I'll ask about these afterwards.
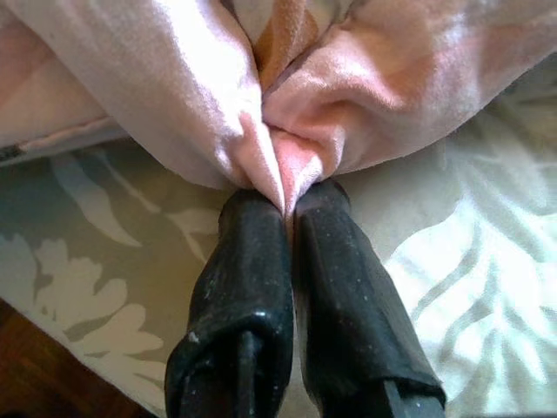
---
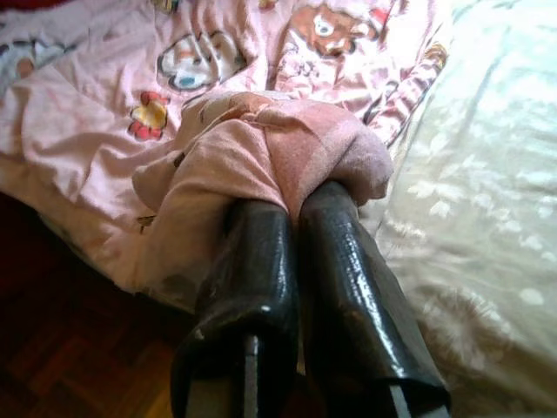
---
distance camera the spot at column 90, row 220 50.2 centimetres.
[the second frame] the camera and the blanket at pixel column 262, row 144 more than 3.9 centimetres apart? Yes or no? Yes.
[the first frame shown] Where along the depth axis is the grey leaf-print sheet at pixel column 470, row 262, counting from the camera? 10.6 centimetres.
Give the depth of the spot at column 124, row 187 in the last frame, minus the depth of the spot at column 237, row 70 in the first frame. 42.7 centimetres.
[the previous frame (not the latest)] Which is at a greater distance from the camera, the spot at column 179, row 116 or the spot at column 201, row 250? The spot at column 201, row 250.
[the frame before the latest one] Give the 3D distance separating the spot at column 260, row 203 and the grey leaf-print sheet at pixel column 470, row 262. 7.3 centimetres.
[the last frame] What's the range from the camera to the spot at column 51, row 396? 77.5 centimetres.
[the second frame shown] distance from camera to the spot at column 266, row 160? 8.3 centimetres.
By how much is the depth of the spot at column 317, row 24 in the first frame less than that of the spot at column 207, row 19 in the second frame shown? 69.7 centimetres.
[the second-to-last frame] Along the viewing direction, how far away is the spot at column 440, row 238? 10.8 centimetres.
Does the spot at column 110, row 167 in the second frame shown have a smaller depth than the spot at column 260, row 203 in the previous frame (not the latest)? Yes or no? No.
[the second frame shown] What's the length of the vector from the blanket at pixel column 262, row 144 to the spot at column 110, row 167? 48.3 centimetres.
